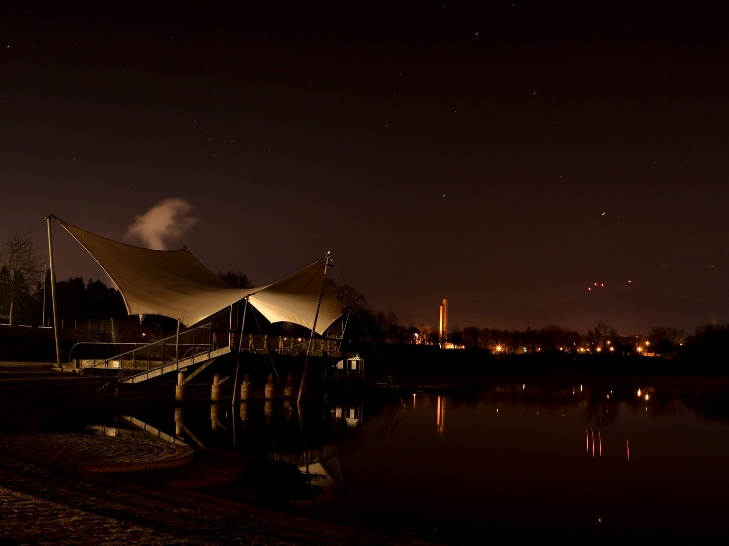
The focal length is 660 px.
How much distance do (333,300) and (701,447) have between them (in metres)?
18.8

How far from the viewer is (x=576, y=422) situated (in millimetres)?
26539

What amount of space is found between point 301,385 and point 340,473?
14470 mm

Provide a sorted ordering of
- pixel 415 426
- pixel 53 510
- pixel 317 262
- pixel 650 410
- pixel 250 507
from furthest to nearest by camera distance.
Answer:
pixel 650 410 > pixel 317 262 > pixel 415 426 > pixel 250 507 > pixel 53 510

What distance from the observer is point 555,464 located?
1672 centimetres

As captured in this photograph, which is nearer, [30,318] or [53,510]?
[53,510]

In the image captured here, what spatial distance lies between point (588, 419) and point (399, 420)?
8.56 metres

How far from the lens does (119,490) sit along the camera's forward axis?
27.2 feet

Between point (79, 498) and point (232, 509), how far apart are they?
5.77 ft

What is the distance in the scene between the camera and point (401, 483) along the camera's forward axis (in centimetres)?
1362

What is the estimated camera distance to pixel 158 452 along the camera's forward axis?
12.3m

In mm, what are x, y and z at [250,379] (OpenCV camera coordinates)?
(-5820, 5482, 33817)

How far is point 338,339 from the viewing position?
3258cm

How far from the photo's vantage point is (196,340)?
3619 cm

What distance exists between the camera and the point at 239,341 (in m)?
25.4

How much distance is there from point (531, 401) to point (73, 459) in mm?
30777

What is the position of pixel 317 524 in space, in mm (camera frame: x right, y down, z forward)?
(-563, 3020, 7932)

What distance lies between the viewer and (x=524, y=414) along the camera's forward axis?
2932cm

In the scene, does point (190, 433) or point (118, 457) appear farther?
point (190, 433)

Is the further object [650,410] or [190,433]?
[650,410]

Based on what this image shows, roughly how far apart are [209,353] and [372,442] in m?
8.09

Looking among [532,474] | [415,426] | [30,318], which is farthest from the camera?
[30,318]

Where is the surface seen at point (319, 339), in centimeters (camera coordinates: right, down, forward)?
(-217, 320, 3156)
